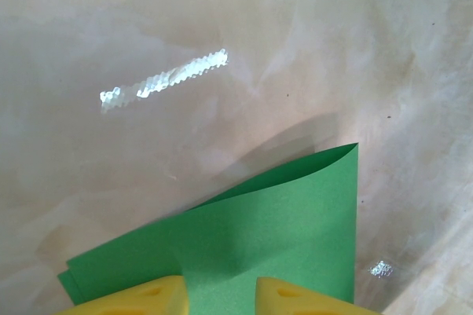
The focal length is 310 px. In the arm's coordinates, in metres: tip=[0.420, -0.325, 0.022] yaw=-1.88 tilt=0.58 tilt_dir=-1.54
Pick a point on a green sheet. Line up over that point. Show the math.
Green sheet: pixel (284, 222)
Spot straight below the gripper: (214, 285)
Gap right in the image ~ 0.026 m
Gap up in the image ~ 0.016 m
Image right, in the arm's axes = (cos(yaw), sin(yaw)) = (cos(-1.88), sin(-1.88)) = (-0.304, -0.953)
Image up, in the arm's axes = (-sin(yaw), cos(yaw)) = (0.953, -0.304)
Move = gap right * image right + gap up * image up = 0.026 * (-0.304, -0.953) + 0.016 * (0.953, -0.304) = (0.007, -0.030) m
Goal = tip + move = (0.420, -0.325) + (0.007, -0.030) = (0.427, -0.355) m
Length of the move = sqrt(0.007**2 + (-0.030)**2) = 0.031 m
Lined up before the move (within 0.02 m)? 0.031 >= 0.02, so no
